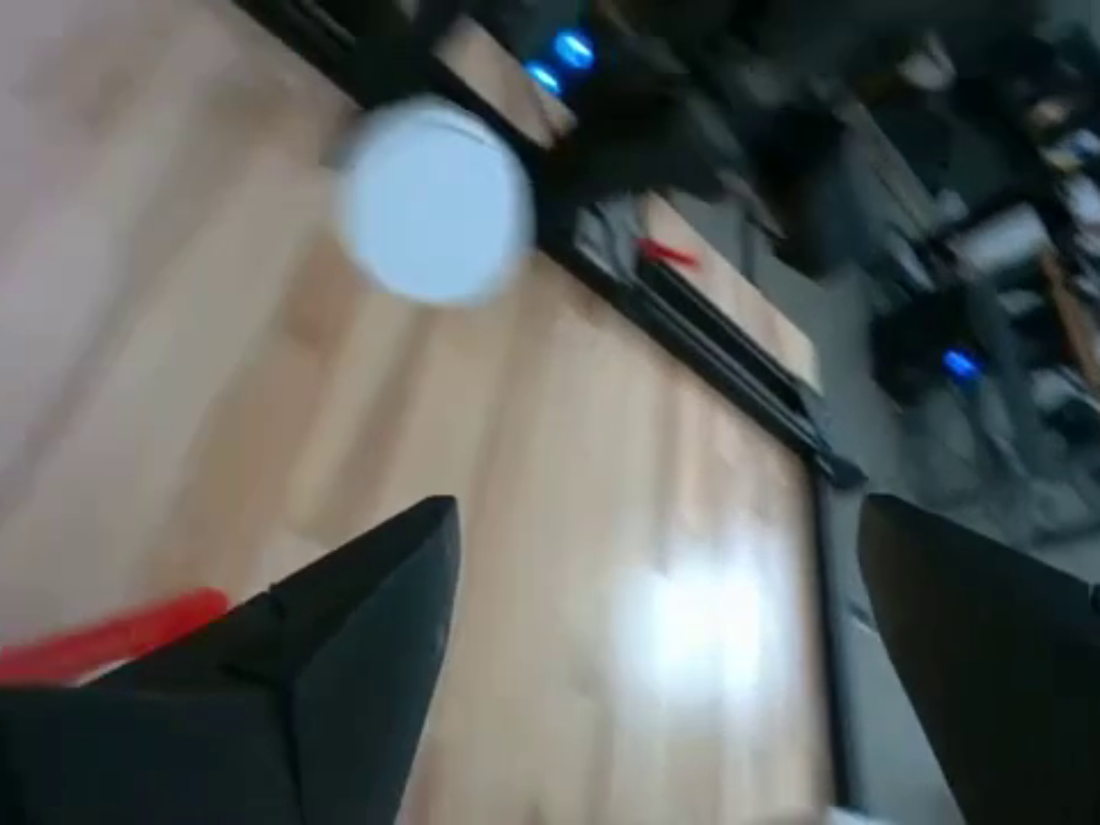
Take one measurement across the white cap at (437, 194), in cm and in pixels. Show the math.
Physical size ≈ 3.9 cm
Opposite edges: (372, 277), (492, 127)
Size in the image = sqrt((492 - 372)^2 + (277 - 127)^2) = 192 px
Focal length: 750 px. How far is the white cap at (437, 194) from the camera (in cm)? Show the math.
Distance = focal length * physical size / size in the image = 750 * 3.9 / 192 = 15.2 cm
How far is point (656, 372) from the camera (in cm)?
60.1
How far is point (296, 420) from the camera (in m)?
0.355
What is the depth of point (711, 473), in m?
0.602
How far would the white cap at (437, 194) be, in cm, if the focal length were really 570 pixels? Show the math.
Distance = focal length * physical size / size in the image = 570 * 3.9 / 192 = 11.6 cm
